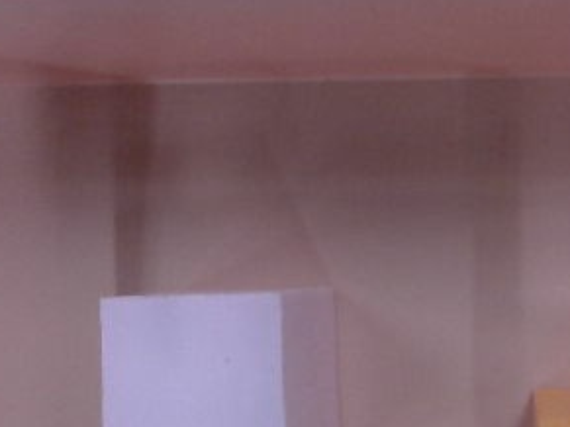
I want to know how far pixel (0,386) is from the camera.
Roughly 37.4 cm.
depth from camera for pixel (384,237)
Roughly 33.2 cm.
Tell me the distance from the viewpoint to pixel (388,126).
Roughly 33.3 cm.
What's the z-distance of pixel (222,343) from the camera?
Roughly 28.3 cm.
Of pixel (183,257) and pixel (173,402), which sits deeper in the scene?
Pixel (183,257).
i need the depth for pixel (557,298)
Roughly 31.4 cm.
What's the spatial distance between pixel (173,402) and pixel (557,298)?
Roughly 13.7 cm.
